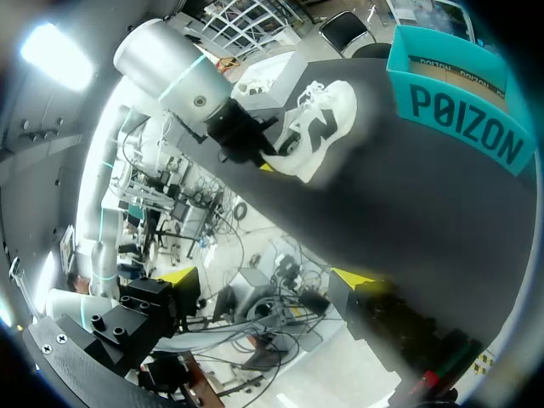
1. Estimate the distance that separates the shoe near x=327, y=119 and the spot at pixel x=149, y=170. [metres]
The Euclidean distance from the shoe near x=327, y=119 to the spot at pixel x=149, y=170 measures 4.07 metres.
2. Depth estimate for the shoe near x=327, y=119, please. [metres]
Relative to the camera, the shoe near x=327, y=119 sits at a depth of 0.34 metres.
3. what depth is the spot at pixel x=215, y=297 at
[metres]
The spot at pixel x=215, y=297 is at a depth of 1.82 metres.
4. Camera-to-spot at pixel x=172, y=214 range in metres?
In this image, the depth of the spot at pixel x=172, y=214 is roughly 2.07 metres.
